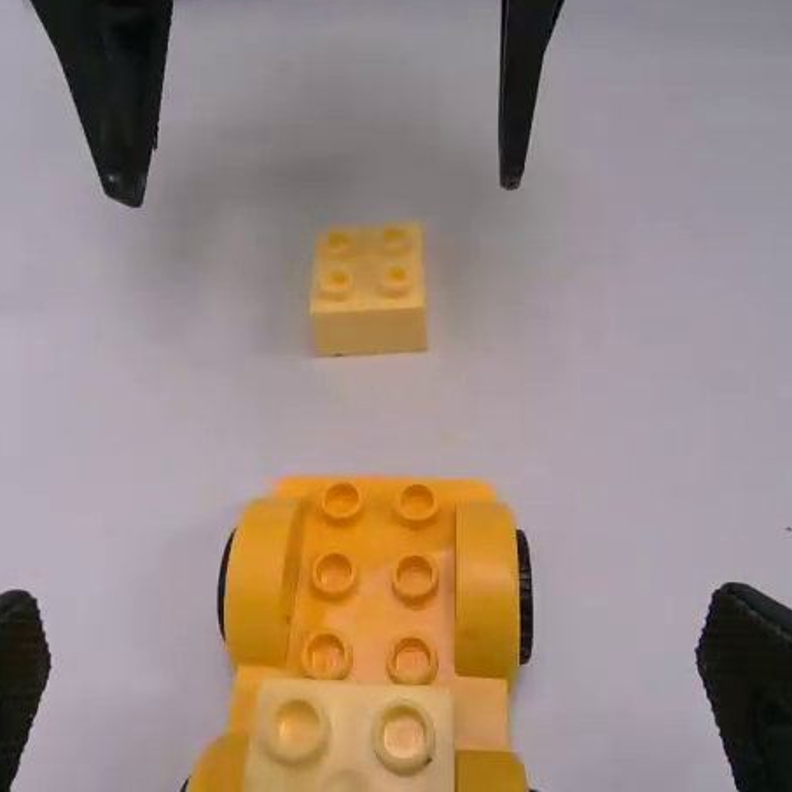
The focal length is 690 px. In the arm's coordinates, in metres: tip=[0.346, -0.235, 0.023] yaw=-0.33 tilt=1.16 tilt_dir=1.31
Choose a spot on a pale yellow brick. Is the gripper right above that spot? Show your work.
Pale yellow brick: pixel (348, 743)
Spot straight below the gripper: (394, 673)
Gap right in the picture ≈ -0.007 m
Gap up in the picture ≈ -0.010 m
Picture right, in the arm's axes = (cos(yaw), sin(yaw)) = (cos(-0.33), sin(-0.33)) = (0.946, -0.324)
Picture up, in the arm's axes = (-sin(yaw), cos(yaw)) = (0.324, 0.946)
Move = gap right × picture right + gap up × picture up = -0.007 × (0.946, -0.324) + (-0.010) × (0.324, 0.946) = (-0.010, -0.007) m
Target = tip + move = (0.346, -0.235) + (-0.010, -0.007) = (0.336, -0.242) m
Distance to move = √((-0.010)² + (-0.007)²) = 0.012 m
Lined up (within 0.02 m)? 0.012 < 0.02, so yes
